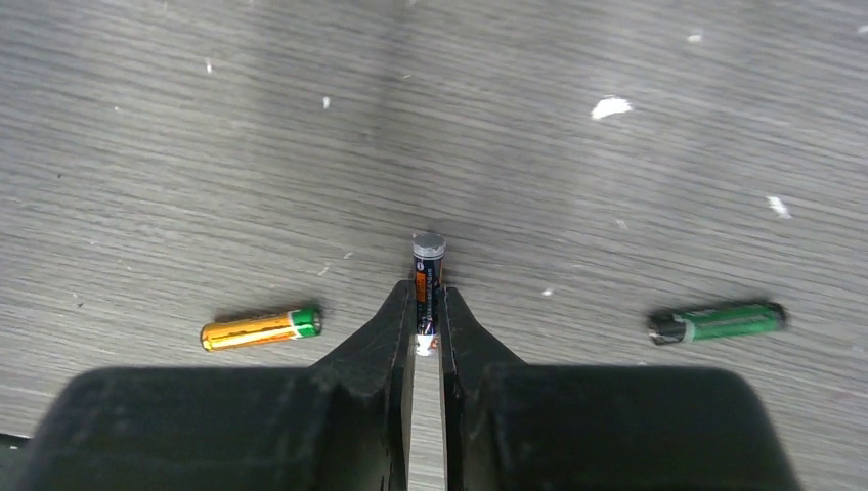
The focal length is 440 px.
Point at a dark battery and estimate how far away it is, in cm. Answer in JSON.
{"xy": [751, 317], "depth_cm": 14.6}
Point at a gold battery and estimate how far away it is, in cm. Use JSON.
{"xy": [294, 324], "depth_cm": 15.1}
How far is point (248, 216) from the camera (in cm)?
14.6
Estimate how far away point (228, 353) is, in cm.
16.9
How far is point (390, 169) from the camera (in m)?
0.14
